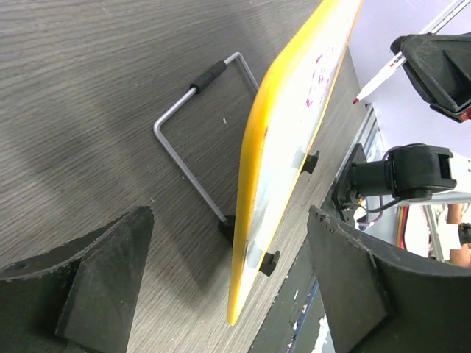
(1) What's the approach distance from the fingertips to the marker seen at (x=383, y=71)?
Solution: 6.4 inches
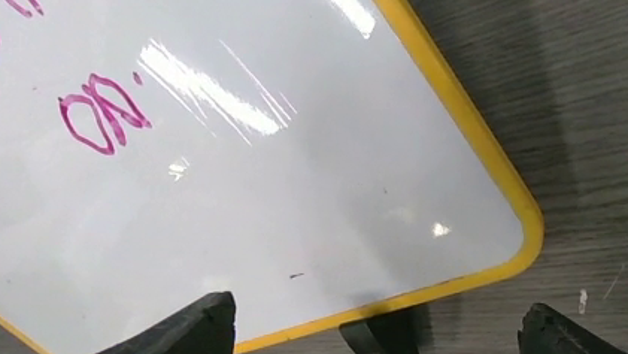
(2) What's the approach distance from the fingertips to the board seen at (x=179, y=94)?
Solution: 2.8 inches
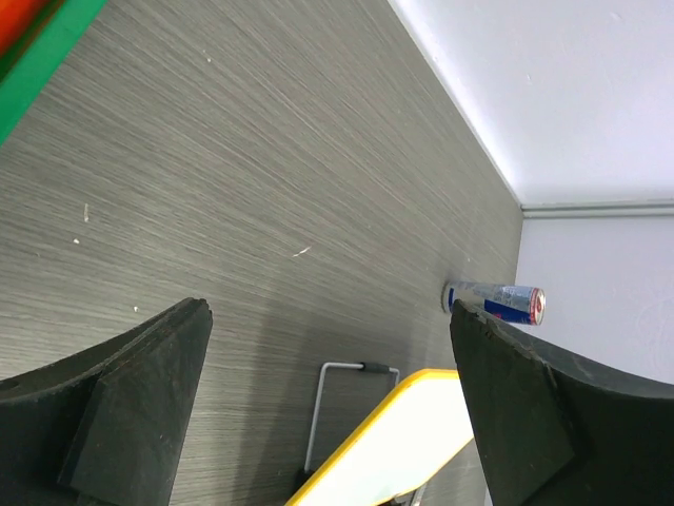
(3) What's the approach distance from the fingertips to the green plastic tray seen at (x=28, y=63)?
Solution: 3.5 inches
